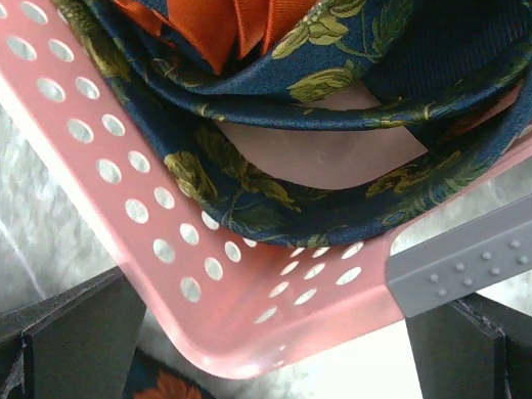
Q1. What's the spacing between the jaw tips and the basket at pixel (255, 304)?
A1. 15 millimetres.

